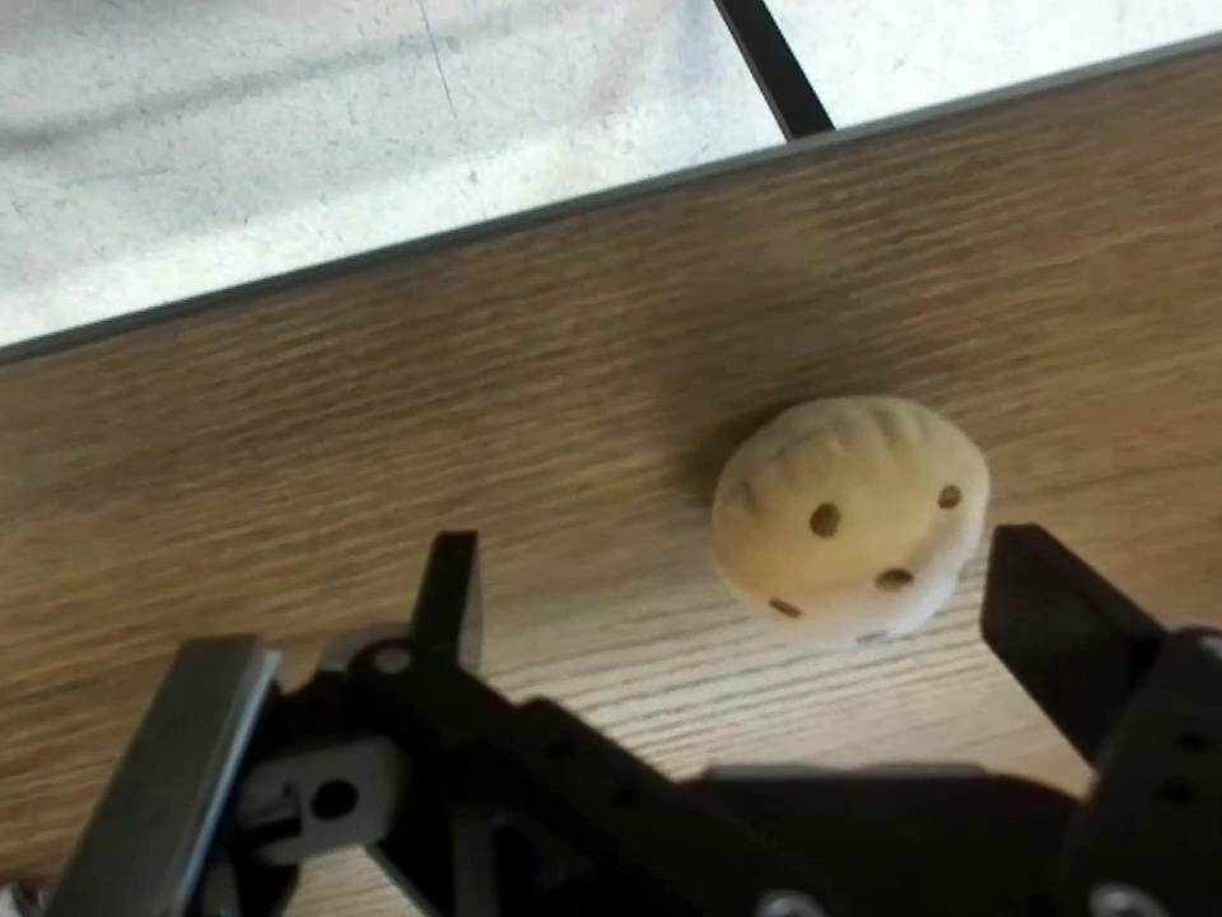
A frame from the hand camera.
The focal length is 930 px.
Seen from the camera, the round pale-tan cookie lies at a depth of 15.9 centimeters.
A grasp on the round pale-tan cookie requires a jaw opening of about 4.8 centimeters.
